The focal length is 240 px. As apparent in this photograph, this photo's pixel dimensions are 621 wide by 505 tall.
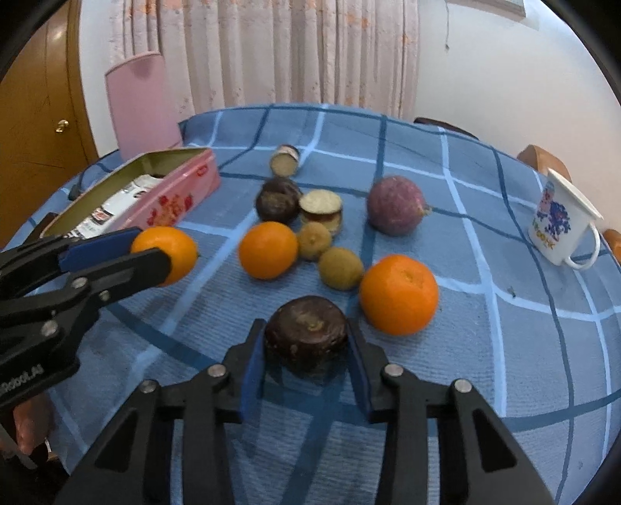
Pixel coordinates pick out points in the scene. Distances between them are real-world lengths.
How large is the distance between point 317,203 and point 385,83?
6.943ft

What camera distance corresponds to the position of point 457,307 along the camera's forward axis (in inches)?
5.48

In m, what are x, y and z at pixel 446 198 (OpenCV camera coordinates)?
(0.171, -0.081, 0.239)

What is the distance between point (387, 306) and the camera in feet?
0.37

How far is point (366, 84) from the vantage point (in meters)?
1.40

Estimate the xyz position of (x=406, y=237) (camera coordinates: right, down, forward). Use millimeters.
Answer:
(88, -25, 189)

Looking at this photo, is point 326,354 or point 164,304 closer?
point 326,354

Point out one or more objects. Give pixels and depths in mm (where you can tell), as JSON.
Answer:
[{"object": "white mug", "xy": [563, 221]}, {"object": "dark brown passion fruit", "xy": [306, 334], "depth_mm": 101}, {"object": "purple fruit", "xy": [395, 210], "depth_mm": 166}, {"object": "pink tin", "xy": [155, 194], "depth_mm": 173}]

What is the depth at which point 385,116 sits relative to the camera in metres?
0.33

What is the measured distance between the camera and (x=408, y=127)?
31.1 centimetres

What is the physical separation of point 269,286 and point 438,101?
8.552 ft

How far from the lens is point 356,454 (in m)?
0.08

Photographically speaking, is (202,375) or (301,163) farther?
(301,163)

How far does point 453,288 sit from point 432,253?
0.04 meters

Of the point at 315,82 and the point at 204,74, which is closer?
the point at 204,74

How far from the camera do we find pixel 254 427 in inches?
3.70

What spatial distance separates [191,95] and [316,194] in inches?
40.78

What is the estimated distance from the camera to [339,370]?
116 mm
